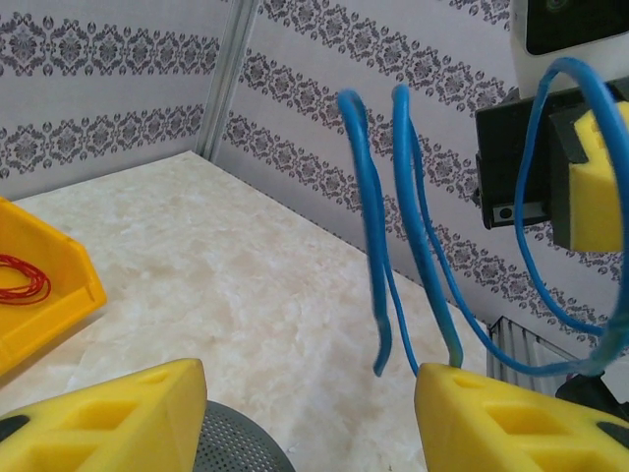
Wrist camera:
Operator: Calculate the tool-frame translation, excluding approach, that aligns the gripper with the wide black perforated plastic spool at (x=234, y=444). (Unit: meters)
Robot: It's 0.060 meters to the left and 0.209 meters down.
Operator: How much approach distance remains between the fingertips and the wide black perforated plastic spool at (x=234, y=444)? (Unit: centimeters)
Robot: Estimated 13.3 centimeters.
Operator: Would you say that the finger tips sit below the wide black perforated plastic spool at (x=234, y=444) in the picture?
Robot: No.
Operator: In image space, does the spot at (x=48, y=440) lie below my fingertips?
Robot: Yes.
